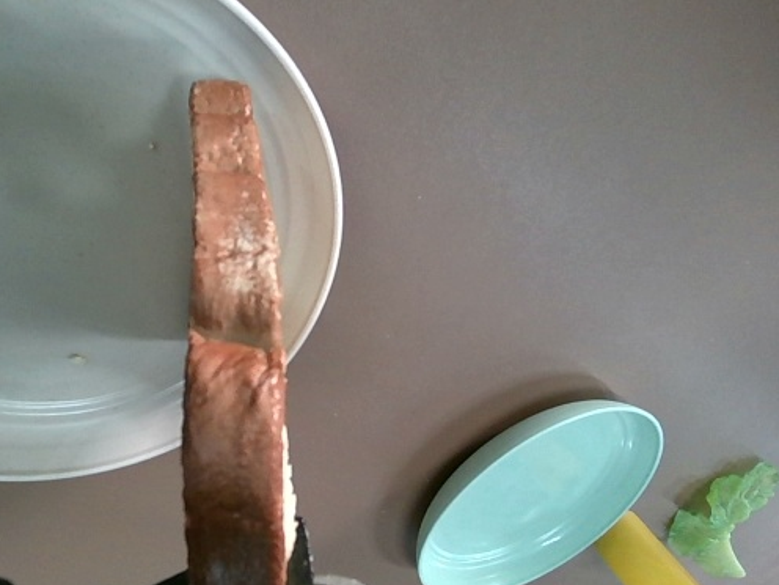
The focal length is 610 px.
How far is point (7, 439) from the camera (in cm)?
24.1
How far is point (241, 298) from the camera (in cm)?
10.5
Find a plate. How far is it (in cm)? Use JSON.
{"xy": [533, 499], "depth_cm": 45.7}
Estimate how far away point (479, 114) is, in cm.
25.1
